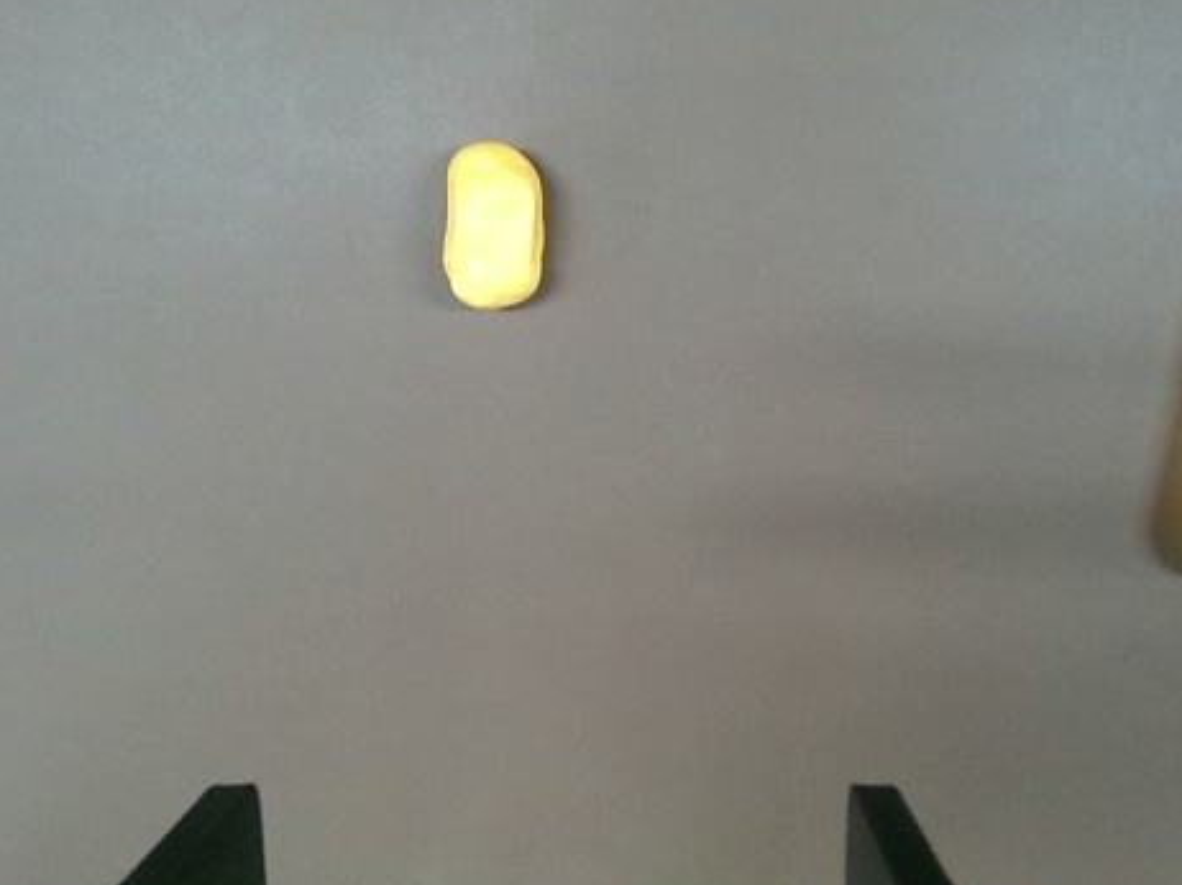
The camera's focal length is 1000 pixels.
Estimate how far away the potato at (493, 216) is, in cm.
53.9
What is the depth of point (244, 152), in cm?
58.9
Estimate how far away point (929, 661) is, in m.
0.653
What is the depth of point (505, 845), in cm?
69.7
